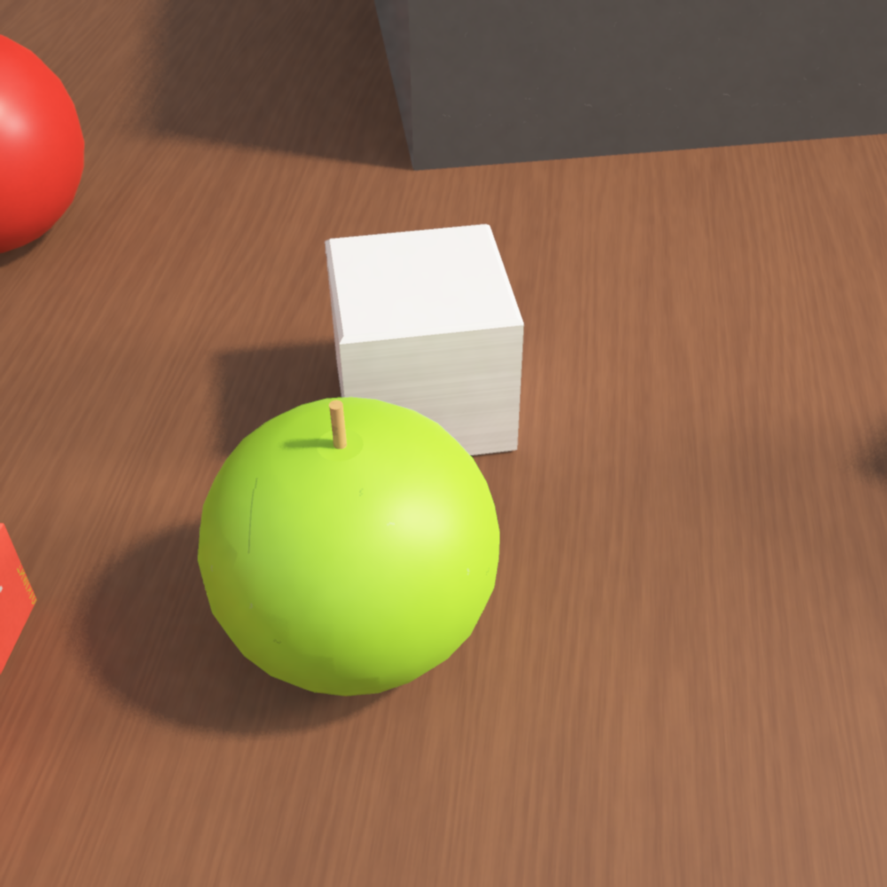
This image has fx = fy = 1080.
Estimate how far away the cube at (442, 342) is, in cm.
25.4
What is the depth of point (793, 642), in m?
0.24
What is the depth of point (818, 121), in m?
0.40
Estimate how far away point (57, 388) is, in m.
0.30
